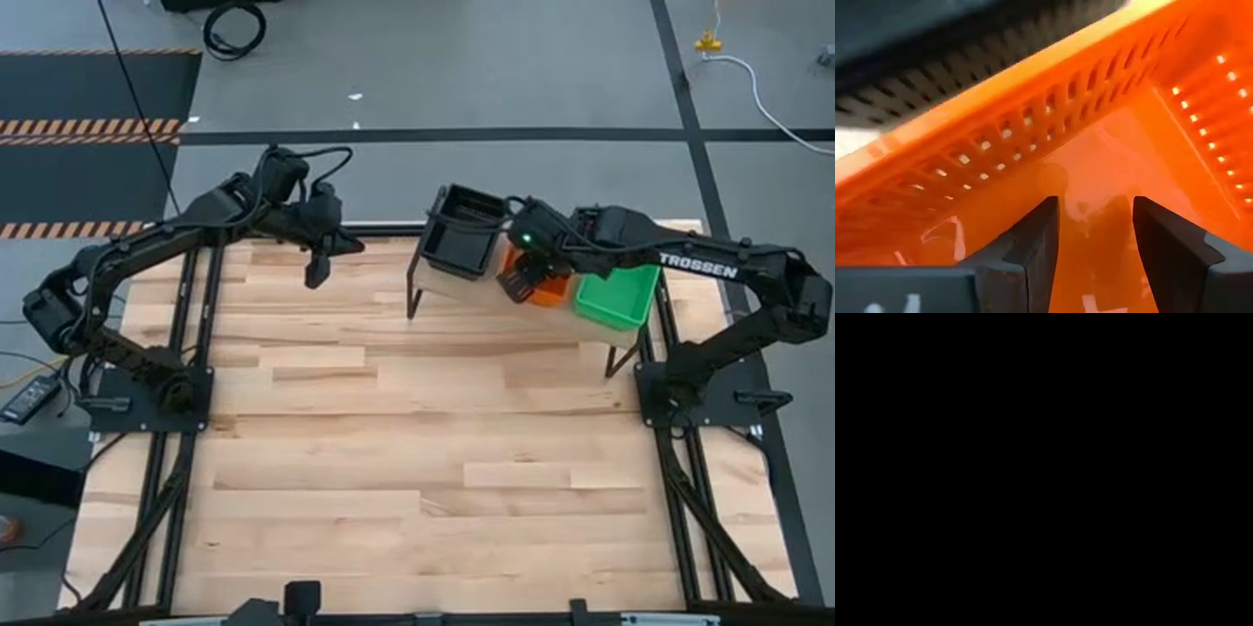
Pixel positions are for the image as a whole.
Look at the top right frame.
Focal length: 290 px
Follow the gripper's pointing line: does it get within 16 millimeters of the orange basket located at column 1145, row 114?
Nope.
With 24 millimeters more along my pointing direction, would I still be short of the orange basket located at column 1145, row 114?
Yep.
